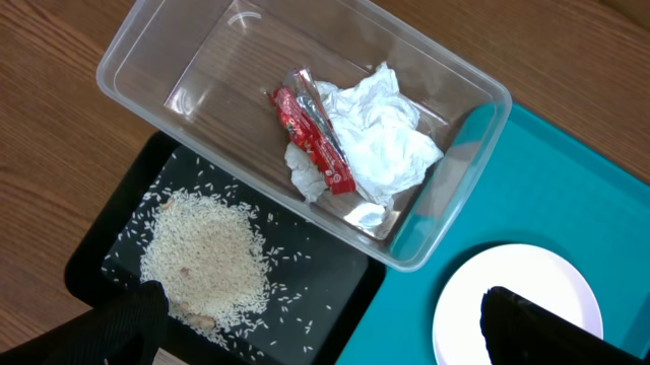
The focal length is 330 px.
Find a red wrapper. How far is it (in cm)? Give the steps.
Location: (297, 99)
Edges: (287, 78), (335, 193)
Span in the image = √((335 − 287)² + (193 − 78)²) = 125 px
Physical span ≈ 12.3 cm
Distance from the camera = focal length × physical span ÷ span in the image = 330 × 12.3 ÷ 125 = 32.5 cm
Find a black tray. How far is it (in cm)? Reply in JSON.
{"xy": [341, 275], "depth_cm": 36.2}
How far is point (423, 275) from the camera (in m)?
0.368
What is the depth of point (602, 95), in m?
0.399
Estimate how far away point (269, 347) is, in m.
0.353
